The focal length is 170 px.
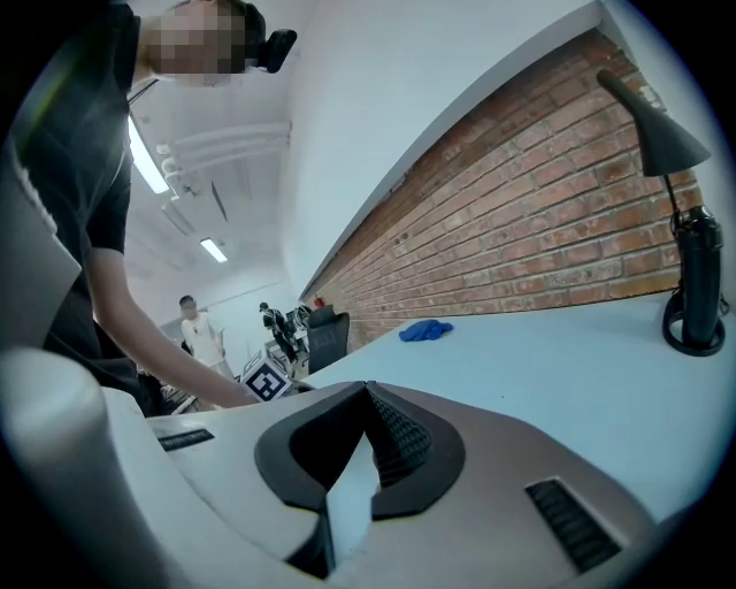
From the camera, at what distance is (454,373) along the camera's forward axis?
37.3 cm

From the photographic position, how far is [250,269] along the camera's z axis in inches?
162.37

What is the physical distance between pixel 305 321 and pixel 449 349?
8.139 ft

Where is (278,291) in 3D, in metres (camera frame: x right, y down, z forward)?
(-2.386, -0.005, 4.365)

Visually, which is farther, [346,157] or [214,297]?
[214,297]

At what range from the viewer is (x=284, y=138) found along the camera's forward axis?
4.507 ft

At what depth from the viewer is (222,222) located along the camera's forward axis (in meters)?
2.453

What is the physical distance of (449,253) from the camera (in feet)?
2.204

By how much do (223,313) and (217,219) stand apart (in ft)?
8.903

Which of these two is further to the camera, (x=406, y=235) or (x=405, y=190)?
(x=406, y=235)

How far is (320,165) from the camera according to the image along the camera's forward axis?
1.039 m

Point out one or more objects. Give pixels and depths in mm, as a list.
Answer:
- blue cloth (427, 329): 613 mm

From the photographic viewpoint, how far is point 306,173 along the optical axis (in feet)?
4.181

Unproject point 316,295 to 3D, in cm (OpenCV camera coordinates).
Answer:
(-85.9, 5.5, 285.3)

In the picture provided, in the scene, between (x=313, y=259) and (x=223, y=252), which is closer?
(x=313, y=259)

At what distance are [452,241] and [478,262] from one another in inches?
5.36

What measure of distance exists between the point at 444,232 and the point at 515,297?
1.193 ft

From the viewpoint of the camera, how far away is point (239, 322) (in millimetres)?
3998
